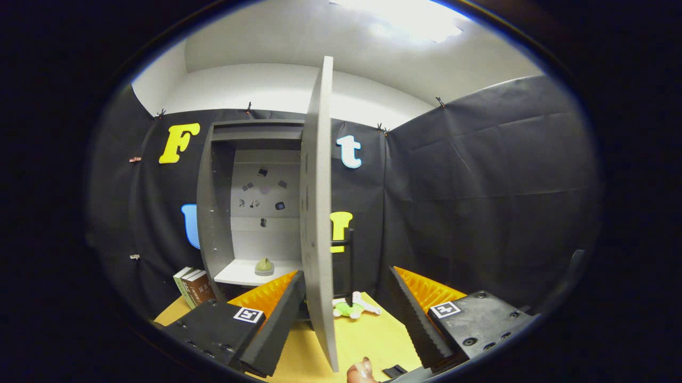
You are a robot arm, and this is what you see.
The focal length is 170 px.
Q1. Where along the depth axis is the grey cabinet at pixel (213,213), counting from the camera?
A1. approximately 0.504 m

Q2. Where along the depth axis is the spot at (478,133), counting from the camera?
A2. approximately 0.581 m

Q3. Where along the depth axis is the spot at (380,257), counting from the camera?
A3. approximately 1.137 m

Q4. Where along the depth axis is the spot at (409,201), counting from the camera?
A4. approximately 1.044 m

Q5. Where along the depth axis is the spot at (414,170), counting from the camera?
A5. approximately 1.005 m

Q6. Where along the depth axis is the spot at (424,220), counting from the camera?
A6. approximately 0.928 m

